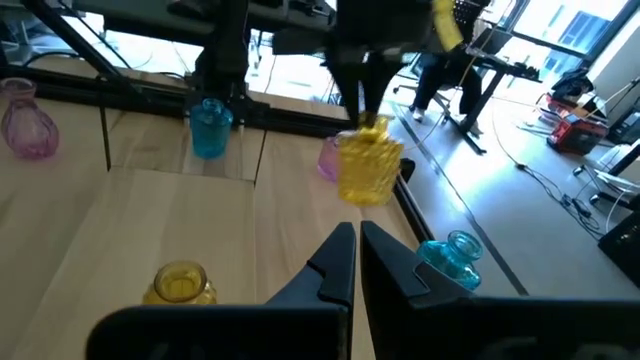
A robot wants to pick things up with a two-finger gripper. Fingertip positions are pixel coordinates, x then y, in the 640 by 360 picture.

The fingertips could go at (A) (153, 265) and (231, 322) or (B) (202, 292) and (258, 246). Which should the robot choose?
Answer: A

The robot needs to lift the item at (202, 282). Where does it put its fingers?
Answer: [[128, 305], [229, 298]]

